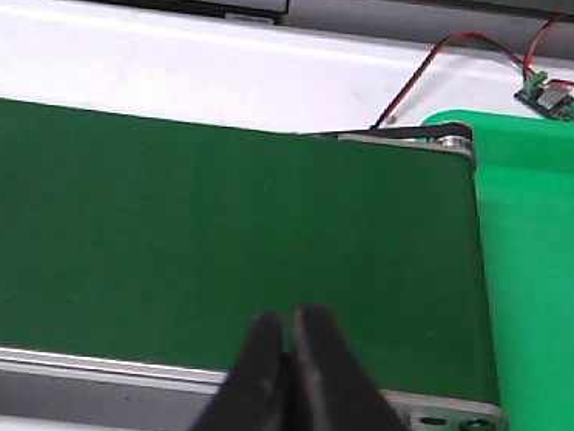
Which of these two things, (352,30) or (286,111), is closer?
(286,111)

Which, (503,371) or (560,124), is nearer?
(503,371)

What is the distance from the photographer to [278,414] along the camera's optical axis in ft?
0.281

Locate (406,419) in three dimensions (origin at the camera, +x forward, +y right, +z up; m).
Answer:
(0.340, 0.052, -0.088)

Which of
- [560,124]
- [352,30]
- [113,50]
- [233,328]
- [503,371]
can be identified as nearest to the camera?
[233,328]

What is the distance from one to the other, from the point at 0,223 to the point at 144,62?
0.701ft

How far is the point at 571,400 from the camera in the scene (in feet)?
1.351

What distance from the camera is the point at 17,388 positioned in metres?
0.351

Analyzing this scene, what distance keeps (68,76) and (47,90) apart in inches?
0.74

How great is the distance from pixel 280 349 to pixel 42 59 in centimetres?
48.6

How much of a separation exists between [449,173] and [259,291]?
12.9 cm

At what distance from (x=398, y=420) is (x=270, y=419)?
1.4 cm

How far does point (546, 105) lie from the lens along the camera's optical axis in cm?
54.8

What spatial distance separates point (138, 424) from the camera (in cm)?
37.6

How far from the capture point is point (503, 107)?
552 millimetres

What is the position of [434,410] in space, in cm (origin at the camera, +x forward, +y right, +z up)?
(33.5, 6.3, -8.3)

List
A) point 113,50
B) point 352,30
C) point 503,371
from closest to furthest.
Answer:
point 503,371
point 113,50
point 352,30

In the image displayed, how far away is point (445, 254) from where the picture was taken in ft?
1.255

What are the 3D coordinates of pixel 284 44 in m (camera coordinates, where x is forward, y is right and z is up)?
(0.573, -0.002, 0.131)

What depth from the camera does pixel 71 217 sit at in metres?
0.372

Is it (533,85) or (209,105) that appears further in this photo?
(533,85)

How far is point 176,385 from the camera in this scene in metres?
0.335

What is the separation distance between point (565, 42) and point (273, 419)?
1.861 ft
